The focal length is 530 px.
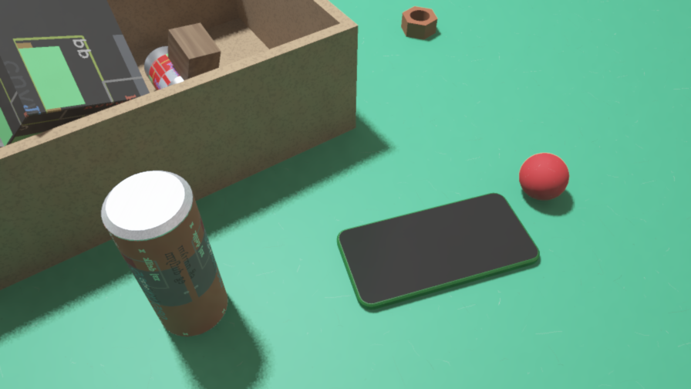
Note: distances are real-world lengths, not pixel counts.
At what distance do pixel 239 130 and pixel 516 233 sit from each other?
0.836ft

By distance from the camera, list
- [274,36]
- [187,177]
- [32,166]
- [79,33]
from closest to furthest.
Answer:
1. [32,166]
2. [79,33]
3. [187,177]
4. [274,36]

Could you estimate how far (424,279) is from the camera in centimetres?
42.2

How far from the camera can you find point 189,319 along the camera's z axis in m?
0.374

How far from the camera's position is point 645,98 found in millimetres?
579

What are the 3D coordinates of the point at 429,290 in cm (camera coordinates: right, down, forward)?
(6.7, 7.6, 41.7)

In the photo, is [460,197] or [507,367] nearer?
[507,367]

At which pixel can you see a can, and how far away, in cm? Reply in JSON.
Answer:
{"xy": [167, 250], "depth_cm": 31.1}

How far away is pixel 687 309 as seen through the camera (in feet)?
1.358

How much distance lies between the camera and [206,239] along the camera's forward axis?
34.8cm

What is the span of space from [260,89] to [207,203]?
118 mm

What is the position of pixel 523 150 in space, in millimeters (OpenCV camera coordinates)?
(178, -44, 526)

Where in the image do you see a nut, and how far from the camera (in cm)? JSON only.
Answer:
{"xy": [419, 22], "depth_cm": 63.7}

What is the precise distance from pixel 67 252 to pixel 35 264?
25 millimetres

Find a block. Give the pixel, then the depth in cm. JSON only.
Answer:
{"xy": [192, 51], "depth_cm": 49.4}

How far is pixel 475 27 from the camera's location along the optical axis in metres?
0.667

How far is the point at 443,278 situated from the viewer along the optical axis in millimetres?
422

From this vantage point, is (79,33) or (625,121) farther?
(625,121)

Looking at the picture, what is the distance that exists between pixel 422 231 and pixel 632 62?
0.371 m

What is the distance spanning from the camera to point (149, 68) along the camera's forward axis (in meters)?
0.549

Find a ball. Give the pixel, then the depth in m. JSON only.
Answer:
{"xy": [544, 176], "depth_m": 0.455}
